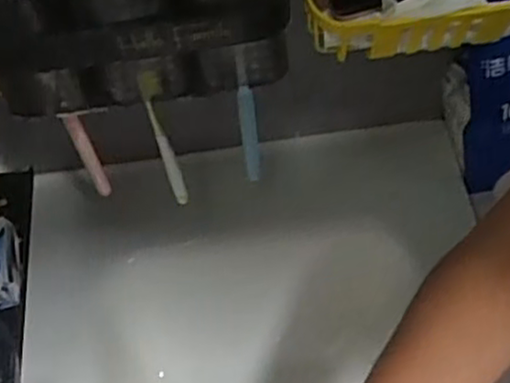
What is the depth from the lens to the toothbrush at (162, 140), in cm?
55.9
